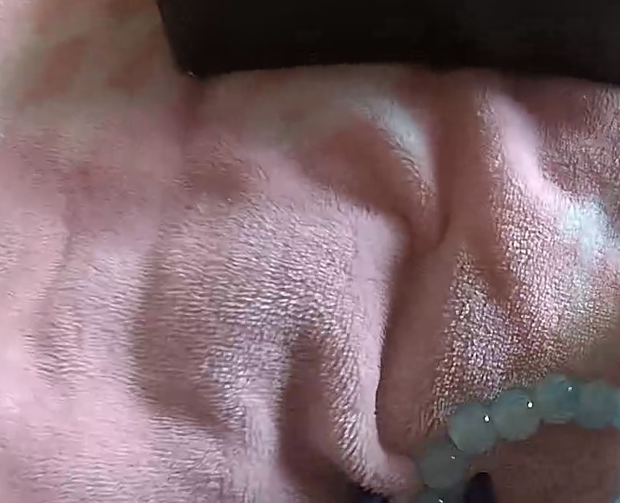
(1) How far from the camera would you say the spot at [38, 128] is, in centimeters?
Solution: 11.4 centimeters
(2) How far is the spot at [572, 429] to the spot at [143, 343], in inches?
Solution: 4.0 inches
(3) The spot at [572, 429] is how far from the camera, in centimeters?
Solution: 10.0 centimeters
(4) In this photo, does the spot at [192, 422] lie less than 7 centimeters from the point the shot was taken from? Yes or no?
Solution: no
